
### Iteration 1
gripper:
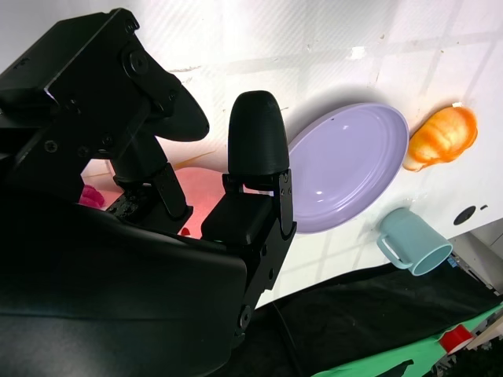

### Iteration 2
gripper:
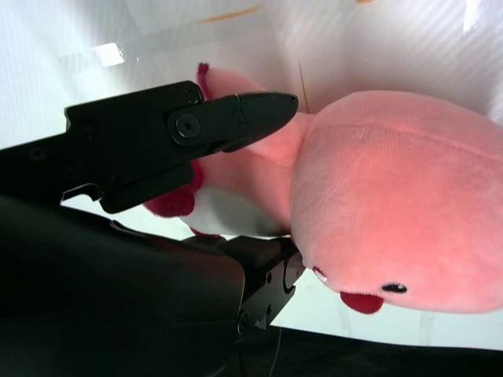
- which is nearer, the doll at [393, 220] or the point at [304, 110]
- The doll at [393, 220]
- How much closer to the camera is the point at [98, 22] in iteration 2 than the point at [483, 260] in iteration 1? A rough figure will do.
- 1.81m
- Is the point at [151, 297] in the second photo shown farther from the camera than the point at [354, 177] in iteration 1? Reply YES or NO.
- NO
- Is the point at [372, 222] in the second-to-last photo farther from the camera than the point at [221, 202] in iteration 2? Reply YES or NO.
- YES
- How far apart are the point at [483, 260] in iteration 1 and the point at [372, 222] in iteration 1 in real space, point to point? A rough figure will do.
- Around 1.99m
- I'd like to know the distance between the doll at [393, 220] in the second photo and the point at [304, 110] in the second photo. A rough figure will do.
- Around 0.10m
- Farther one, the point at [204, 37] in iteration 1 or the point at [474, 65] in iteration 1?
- The point at [474, 65] in iteration 1
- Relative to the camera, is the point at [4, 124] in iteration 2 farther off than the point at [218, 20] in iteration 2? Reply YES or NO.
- YES
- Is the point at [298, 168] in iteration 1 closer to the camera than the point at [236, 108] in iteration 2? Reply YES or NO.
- NO
